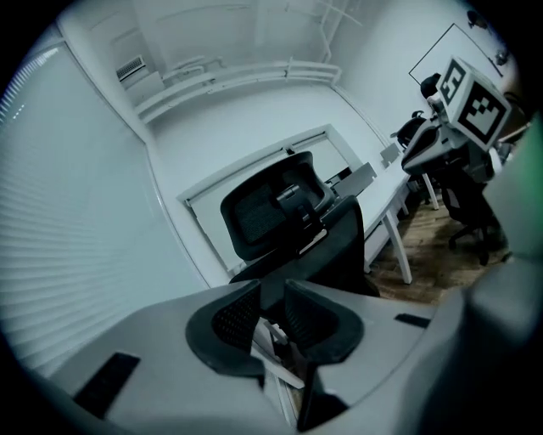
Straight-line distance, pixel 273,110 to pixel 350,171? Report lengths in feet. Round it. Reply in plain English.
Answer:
The actual distance between pixel 273,110 and pixel 350,171 is close to 5 feet.
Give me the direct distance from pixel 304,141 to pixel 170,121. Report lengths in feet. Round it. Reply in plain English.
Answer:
The straight-line distance between pixel 304,141 and pixel 170,121 is 6 feet.
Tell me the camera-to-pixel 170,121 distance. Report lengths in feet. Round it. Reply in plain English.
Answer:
The distance between the lens and pixel 170,121 is 4 feet.
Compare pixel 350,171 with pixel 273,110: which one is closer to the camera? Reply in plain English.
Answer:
Looking at pixel 350,171 and pixel 273,110, what sits nearer the lens is pixel 273,110.
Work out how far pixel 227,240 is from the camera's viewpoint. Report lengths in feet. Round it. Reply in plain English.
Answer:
The estimated depth of pixel 227,240 from the camera is 4 feet.
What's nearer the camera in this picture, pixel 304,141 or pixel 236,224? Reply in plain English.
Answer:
The nearer to the camera, of pixel 304,141 and pixel 236,224, is pixel 236,224.
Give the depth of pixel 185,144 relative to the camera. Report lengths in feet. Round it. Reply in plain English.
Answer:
In this image, the depth of pixel 185,144 is roughly 4 feet.
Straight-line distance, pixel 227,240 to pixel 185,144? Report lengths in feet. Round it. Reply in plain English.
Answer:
Measured point to point, pixel 227,240 and pixel 185,144 are 4 feet apart.
